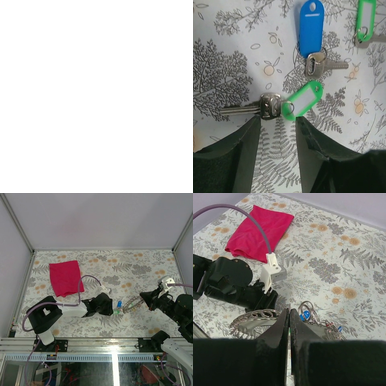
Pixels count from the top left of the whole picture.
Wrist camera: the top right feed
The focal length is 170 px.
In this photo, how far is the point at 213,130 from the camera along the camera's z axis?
0.134 m

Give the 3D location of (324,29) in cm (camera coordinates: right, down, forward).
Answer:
(3.3, -6.4, 16.2)

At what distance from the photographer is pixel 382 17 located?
0.627 feet

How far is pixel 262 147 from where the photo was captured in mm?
157

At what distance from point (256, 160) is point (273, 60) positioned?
0.094 metres

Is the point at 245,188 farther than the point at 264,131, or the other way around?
the point at 264,131

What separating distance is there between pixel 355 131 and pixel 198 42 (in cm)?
19.0

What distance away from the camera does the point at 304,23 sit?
0.142 m

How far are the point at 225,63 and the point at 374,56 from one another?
164 mm

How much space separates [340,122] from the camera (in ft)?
0.641

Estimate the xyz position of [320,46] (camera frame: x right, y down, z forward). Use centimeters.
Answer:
(2.8, -4.6, 15.6)

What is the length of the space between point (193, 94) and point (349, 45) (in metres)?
0.154

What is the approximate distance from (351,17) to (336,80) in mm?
63

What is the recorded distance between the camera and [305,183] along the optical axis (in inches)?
3.72

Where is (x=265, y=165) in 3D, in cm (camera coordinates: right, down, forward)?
(-2.3, 6.7, 16.3)

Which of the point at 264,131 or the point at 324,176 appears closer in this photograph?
the point at 324,176

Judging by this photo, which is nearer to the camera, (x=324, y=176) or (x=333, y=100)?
(x=324, y=176)

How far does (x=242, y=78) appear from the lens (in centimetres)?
13.7

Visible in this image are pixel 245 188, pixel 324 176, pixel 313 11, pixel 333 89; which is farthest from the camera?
pixel 333 89

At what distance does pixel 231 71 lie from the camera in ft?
0.432

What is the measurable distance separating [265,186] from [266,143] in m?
0.048

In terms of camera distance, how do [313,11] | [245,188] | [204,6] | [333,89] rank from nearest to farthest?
1. [245,188]
2. [204,6]
3. [313,11]
4. [333,89]

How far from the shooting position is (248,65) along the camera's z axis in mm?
137
